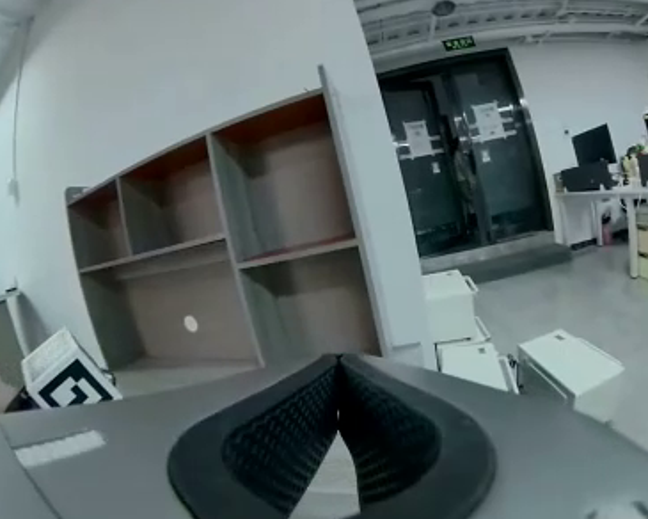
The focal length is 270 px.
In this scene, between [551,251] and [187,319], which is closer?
[187,319]

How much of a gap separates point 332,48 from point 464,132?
2.966 m

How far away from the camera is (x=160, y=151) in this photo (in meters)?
0.519

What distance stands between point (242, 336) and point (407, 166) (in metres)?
2.904

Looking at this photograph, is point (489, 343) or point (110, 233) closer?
point (110, 233)

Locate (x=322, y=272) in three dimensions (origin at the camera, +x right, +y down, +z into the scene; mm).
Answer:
(-4, 31, 613)

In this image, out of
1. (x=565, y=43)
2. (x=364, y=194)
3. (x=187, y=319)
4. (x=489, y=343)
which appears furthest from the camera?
(x=565, y=43)

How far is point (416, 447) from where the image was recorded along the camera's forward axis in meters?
0.069

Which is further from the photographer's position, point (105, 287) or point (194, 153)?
point (105, 287)

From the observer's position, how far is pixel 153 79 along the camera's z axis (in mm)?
641

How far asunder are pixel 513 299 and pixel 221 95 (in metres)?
2.616

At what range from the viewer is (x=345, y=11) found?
0.477 meters

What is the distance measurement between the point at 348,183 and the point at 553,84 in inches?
151.79

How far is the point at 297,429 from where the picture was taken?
0.087 m

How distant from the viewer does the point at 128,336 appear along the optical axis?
2.654 ft

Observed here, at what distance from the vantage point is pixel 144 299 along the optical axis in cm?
77.5

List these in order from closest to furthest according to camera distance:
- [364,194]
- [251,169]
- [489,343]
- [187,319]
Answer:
[364,194], [251,169], [187,319], [489,343]

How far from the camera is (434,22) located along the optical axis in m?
1.911

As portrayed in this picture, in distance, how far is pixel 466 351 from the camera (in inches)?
46.46

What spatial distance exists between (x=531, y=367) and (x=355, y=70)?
1.304m

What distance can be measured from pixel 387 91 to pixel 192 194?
3.116 meters

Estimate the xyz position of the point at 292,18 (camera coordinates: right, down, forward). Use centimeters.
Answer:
(-8.9, -59.1, 51.0)

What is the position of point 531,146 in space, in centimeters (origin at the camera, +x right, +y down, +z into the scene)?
(254.0, -131.9, 255.7)
